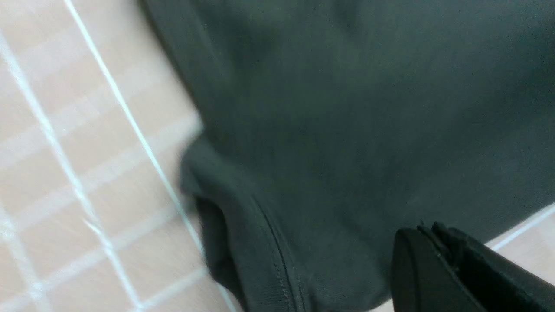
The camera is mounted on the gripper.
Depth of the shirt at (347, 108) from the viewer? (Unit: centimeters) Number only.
23.8
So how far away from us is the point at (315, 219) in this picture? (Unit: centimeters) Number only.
23.2
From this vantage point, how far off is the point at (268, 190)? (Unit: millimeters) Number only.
234
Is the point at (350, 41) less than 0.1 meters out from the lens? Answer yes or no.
no
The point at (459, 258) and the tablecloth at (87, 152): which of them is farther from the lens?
tablecloth at (87, 152)
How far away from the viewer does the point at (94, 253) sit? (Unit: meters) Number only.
0.231
